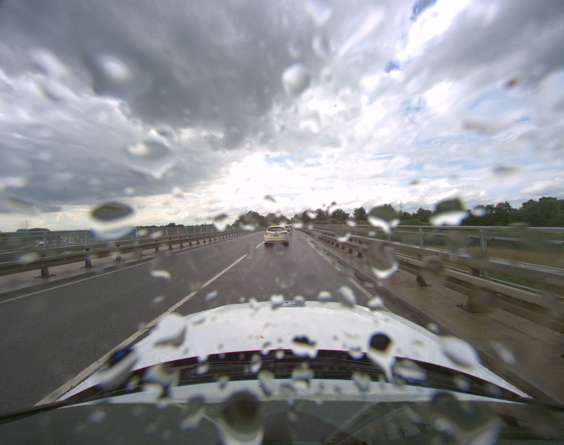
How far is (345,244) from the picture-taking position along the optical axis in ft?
31.9

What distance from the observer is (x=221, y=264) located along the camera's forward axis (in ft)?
26.4

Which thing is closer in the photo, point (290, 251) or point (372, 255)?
point (372, 255)

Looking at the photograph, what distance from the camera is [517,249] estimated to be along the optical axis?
79.1 meters

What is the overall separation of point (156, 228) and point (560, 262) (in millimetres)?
92839

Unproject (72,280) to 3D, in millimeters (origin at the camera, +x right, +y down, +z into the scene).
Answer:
(-6116, 1664, 6040)

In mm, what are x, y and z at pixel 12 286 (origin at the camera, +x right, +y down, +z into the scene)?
(-6780, 1594, 5241)

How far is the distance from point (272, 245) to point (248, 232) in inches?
941

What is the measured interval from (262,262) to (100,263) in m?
6.51

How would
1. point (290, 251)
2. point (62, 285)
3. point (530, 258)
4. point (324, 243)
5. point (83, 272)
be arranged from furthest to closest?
point (530, 258) → point (324, 243) → point (290, 251) → point (83, 272) → point (62, 285)

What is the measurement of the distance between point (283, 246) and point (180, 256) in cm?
647

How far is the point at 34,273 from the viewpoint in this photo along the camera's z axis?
670cm

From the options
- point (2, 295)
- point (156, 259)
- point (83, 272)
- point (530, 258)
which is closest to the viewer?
point (2, 295)

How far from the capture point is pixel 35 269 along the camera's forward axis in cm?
581

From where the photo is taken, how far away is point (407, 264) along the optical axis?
15.6ft

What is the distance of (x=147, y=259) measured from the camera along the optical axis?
9467 millimetres

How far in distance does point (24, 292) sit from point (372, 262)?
932 cm

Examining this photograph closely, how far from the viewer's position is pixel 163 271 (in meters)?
6.98

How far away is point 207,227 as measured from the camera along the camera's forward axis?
2714 cm

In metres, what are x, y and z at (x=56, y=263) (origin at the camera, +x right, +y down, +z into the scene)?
(-6.87, 1.26, 6.32)

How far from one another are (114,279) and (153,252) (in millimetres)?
6112

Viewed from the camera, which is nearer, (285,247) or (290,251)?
(290,251)

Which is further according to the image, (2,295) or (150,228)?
(150,228)
